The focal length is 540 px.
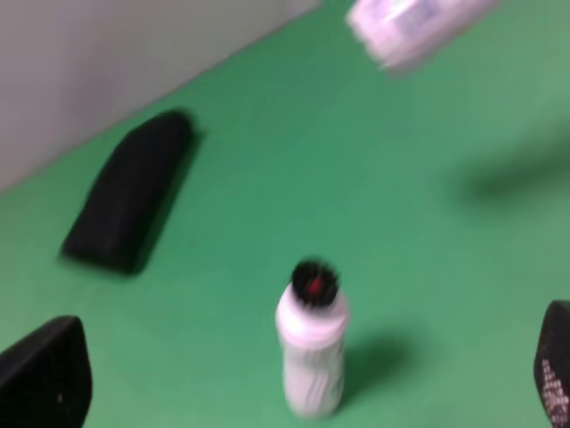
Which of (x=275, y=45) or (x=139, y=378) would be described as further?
(x=275, y=45)

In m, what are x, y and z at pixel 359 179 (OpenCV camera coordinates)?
(0.070, -0.031, 0.510)

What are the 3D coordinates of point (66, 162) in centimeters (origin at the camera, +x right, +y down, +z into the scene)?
(-22.3, -5.1, 55.7)

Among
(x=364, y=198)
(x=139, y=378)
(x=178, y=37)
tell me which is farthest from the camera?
(x=178, y=37)

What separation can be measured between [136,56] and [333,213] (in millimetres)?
270

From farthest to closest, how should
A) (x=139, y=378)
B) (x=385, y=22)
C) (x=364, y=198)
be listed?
(x=364, y=198), (x=139, y=378), (x=385, y=22)

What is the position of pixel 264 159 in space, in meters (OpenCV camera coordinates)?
(-0.021, -0.053, 0.537)

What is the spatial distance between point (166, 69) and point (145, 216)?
8.27 inches

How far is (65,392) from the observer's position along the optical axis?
0.327 feet

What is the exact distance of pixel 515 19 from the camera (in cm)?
65.0

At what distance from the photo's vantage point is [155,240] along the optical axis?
0.48 meters

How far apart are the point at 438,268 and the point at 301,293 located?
8.34 inches

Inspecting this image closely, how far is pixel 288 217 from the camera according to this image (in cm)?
48.9

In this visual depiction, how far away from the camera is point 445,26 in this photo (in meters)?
0.29

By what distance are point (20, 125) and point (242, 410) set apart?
34.5 cm

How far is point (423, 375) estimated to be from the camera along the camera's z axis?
1.284 ft

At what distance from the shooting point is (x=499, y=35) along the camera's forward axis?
0.63 metres

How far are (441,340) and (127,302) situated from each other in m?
0.25

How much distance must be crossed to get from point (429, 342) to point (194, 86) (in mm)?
383

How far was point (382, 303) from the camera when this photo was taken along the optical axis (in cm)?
42.8

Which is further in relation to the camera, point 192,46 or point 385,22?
point 192,46

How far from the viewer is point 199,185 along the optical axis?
0.52 meters
